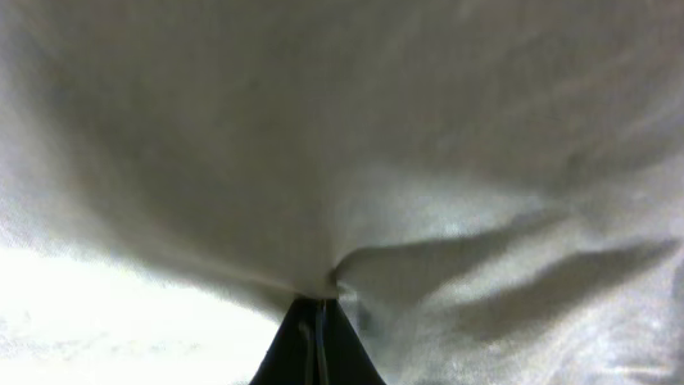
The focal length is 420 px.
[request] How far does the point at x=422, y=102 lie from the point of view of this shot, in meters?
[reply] Approximately 0.077 metres.
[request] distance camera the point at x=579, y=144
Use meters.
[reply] About 0.085 metres from the camera.
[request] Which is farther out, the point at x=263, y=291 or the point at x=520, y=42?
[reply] Farther: the point at x=263, y=291
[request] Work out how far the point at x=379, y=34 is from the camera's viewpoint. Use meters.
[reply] Looks like 0.070 metres.
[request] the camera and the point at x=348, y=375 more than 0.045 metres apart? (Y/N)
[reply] Y
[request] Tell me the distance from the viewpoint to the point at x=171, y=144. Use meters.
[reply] Estimated at 0.076 metres.
